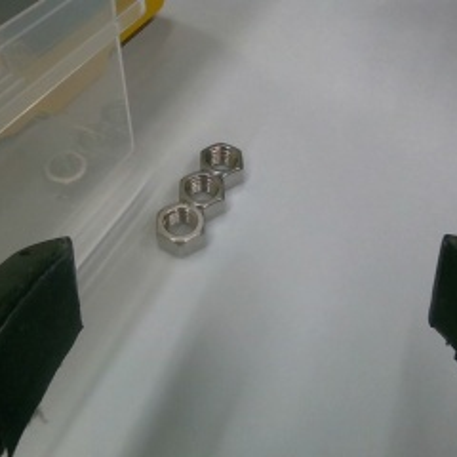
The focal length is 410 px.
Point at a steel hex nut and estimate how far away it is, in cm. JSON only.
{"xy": [181, 219], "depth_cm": 18.8}
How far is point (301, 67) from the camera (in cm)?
26.3
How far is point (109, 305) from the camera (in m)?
0.167
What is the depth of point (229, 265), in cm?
18.0
